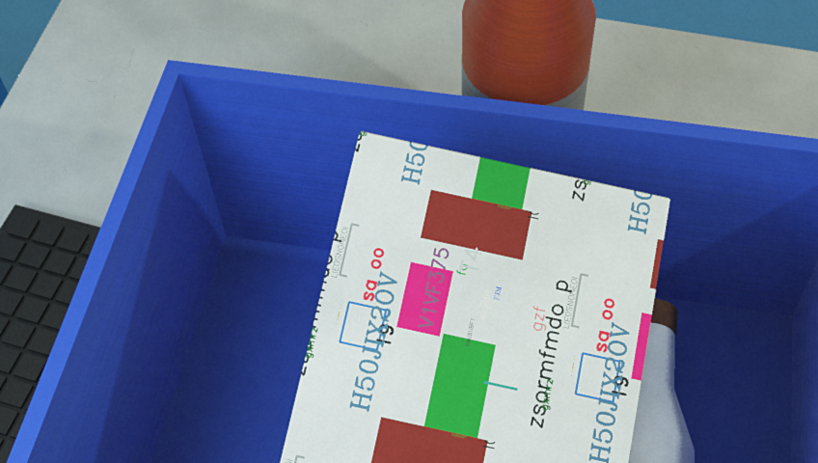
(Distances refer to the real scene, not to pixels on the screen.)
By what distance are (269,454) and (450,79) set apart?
1.064 feet

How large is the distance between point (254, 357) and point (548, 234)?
10.42 inches

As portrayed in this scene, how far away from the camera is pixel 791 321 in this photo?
30.02 inches

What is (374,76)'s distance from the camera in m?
0.895

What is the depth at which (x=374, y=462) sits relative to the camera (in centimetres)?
53.9

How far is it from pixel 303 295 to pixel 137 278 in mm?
154

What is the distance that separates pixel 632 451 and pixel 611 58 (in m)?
0.353

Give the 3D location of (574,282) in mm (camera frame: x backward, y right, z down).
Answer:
(-566, 79, 24)

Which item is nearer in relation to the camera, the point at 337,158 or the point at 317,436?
the point at 317,436

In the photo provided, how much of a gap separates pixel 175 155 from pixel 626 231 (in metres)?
0.272

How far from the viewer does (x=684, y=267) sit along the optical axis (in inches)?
29.24

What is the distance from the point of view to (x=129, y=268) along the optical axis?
0.642 m

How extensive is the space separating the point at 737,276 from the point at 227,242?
1.112 feet

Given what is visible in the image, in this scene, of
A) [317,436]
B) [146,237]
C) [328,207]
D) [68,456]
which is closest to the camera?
[317,436]

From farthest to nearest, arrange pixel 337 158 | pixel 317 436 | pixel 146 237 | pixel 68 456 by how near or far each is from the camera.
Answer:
pixel 337 158 > pixel 146 237 > pixel 68 456 > pixel 317 436

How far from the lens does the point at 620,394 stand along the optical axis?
55.2 cm

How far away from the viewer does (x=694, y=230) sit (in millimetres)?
708

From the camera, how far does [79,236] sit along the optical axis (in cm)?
80.1

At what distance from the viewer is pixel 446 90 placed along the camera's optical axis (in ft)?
2.905

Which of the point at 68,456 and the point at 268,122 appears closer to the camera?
the point at 68,456

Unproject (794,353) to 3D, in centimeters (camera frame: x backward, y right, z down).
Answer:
(-74.2, 24.2, 7.7)

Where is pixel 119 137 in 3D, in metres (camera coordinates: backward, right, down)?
(-0.871, -0.214, -0.069)

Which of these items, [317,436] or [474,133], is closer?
[317,436]
